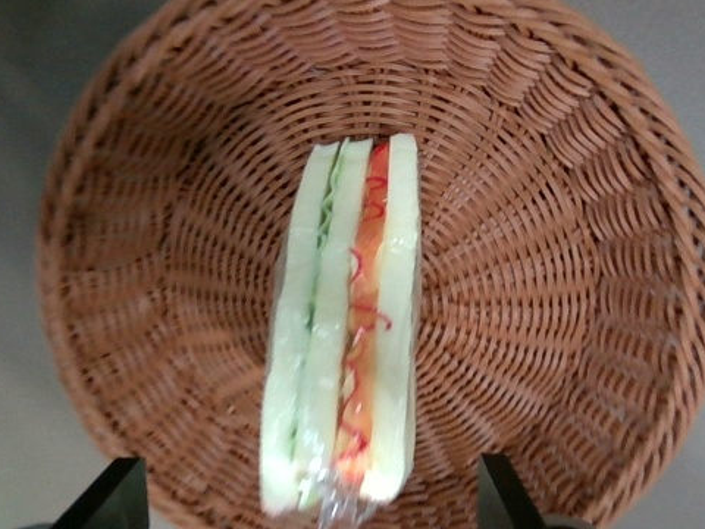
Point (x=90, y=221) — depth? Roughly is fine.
Around 264 mm

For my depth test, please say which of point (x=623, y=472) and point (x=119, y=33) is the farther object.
Point (x=119, y=33)

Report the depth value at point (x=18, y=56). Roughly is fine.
Around 293 mm

